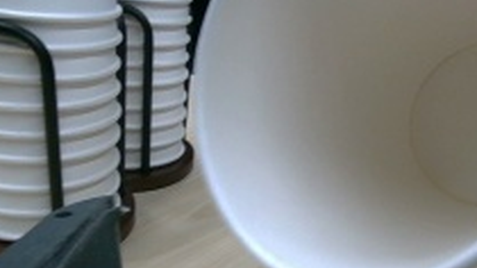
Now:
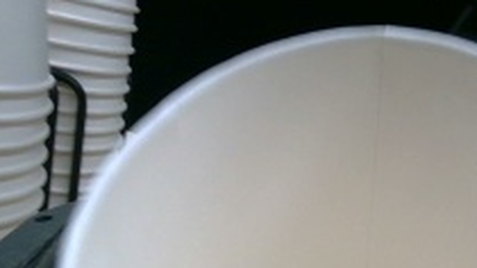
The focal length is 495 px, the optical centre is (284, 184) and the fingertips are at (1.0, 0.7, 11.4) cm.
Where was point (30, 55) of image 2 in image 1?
out of view
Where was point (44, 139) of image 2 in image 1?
[116, 71]
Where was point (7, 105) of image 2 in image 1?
[81, 34]
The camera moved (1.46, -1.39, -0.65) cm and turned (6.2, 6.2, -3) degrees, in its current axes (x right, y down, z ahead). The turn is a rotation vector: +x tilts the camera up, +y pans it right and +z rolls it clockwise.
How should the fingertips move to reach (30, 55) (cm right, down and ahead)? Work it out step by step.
Match in image 1: out of view, so can't triangulate
Depth by eye ≈ 24.3 cm
Right of the camera = (x − centre x) × depth ÷ focal length = (30 − 284) × 24.3 ÷ 495 = -12.5 cm
Down from the camera = (y − centre y) × depth ÷ focal length = (55 − 184) × 24.3 ÷ 495 = -6.3 cm
Offset = (right, down, depth) − fingertips = (-12.5, -6.3, 24.3) − (1.0, 0.7, 11.4) = (-13.5, -7.0, 12.9) cm
If I closed now, would that point be between the fingertips? no
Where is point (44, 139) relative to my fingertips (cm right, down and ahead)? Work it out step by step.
Match in image 1: (116, 71)
Lens distortion: small
Corrected for the turn = (116, 71) rotated by (-6.2, -6.2, 3) degrees = (63, 112)
Disparity in y = 112 − 139 = -27 px
Pixels from centre = 112 − 184 = -72 px
Depth = (focal length × move down − pixels from centre × move ahead) ÷ disparity = (495 × (-1.39) − (-72) × (-0.65)) ÷ (-27) = (-688.05 − 46.8) ÷ (-27) = -734.85 ÷ (-27) = 27.2 cm
Right of the camera = (x − centre x) × depth ÷ focal length = (44 − 284) × 27.2 ÷ 495 = -13.2 cm
Down from the camera = (y − centre y) × depth ÷ focal length = (139 − 184) × 27.2 ÷ 495 = -2.5 cm
Offset = (right, down, depth) − fingertips = (-13.2, -2.5, 27.2) − (1.0, 0.7, 11.4) = (-14.2, -3.2, 15.8) cm
If I closed now, would that point be between the fingertips? no
